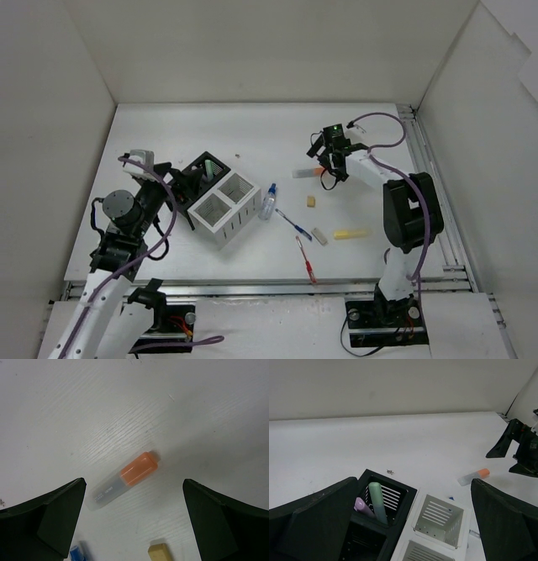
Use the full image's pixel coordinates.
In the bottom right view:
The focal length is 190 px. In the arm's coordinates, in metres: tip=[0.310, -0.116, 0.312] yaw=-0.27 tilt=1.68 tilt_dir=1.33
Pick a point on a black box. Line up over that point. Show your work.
Black box: at (408, 495)
Where the gripper would land: (391, 554)
Offset right in the image: about 0.019 m
Offset up in the image: about 0.101 m
Image right, in the arm's axes = (cos(yaw), sin(yaw)) = (cos(-0.27), sin(-0.27)) = (0.964, -0.267)
Image up, in the arm's axes = (-sin(yaw), cos(yaw)) = (0.267, 0.964)
Move = offset right * image right + offset up * image up = 0.019 * (0.964, -0.267) + 0.101 * (0.267, 0.964) = (0.045, 0.092) m
Target = tip + move = (0.310, -0.116) + (0.045, 0.092) = (0.355, -0.024) m
Distance to move = sqrt(0.045^2 + 0.092^2) = 0.102 m
Lined up before the move (within 0.02 m)? 0.102 >= 0.02, so no
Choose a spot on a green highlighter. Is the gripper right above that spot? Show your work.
Green highlighter: at (377, 502)
Where the gripper would land: (391, 554)
Offset right in the image: about -0.033 m
Offset up in the image: about 0.096 m
Image right, in the arm's axes = (cos(yaw), sin(yaw)) = (cos(-0.27), sin(-0.27)) = (0.964, -0.267)
Image up, in the arm's axes = (-sin(yaw), cos(yaw)) = (0.267, 0.964)
Move = offset right * image right + offset up * image up = -0.033 * (0.964, -0.267) + 0.096 * (0.267, 0.964) = (-0.006, 0.101) m
Target = tip + move = (0.310, -0.116) + (-0.006, 0.101) = (0.304, -0.015) m
Distance to move = sqrt((-0.006)^2 + 0.101^2) = 0.101 m
Lined up (within 0.02 m)? 0.101 >= 0.02, so no
